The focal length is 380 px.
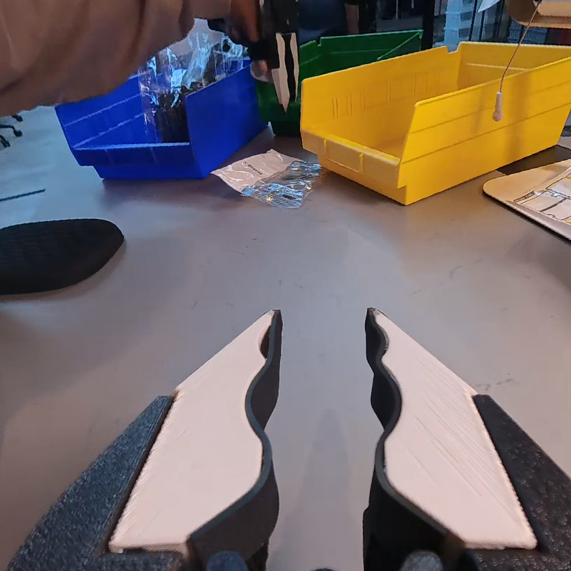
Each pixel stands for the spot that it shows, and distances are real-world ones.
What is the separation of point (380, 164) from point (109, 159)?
407mm

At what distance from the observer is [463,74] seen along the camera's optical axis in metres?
0.618

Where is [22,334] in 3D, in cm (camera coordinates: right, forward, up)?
(-22.4, 35.5, -4.7)

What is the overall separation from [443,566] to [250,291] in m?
0.304

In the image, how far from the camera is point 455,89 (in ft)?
2.079

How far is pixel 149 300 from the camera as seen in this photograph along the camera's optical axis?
0.367 meters

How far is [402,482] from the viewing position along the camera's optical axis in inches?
2.53

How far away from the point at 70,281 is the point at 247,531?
40.4 cm

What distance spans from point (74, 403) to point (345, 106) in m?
0.493

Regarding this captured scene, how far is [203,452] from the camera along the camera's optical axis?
7.5cm

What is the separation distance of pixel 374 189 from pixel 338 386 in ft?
0.990

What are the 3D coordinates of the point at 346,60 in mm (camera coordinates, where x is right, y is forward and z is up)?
(133, 868, 447)

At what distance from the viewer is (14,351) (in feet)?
1.107

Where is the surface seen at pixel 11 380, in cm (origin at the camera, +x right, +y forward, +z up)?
(-20.5, 30.5, -7.6)

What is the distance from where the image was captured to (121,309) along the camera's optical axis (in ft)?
1.186

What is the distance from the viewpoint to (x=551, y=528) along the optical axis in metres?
0.053

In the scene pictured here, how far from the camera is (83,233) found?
0.468 m

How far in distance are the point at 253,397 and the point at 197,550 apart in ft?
0.125
